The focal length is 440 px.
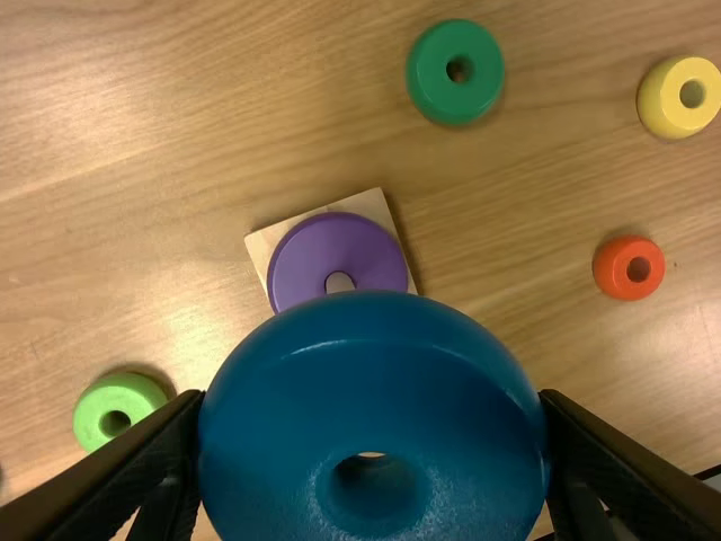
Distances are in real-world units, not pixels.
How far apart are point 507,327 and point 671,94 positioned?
17.4 centimetres

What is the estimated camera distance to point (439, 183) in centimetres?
27.7

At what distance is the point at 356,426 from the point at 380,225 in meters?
0.185

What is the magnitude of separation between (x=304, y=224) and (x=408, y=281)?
0.233 ft

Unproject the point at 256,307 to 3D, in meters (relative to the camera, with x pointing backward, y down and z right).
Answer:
(-0.274, 0.024, -0.067)

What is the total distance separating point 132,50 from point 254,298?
0.157 metres

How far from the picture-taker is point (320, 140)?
264 mm

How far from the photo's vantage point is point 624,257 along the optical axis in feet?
0.909

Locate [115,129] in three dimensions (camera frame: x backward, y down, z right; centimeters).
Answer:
(-25.0, -8.0, -14.2)

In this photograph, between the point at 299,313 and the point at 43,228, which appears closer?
the point at 299,313

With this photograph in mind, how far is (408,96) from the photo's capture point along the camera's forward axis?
26.7cm

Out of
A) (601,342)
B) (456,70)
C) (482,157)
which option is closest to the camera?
(456,70)

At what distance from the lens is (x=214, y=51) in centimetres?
25.0

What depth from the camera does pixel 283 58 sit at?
0.837ft

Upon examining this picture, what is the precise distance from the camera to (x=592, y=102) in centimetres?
28.1

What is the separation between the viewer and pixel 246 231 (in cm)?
26.7

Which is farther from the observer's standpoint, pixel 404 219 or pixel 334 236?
pixel 404 219
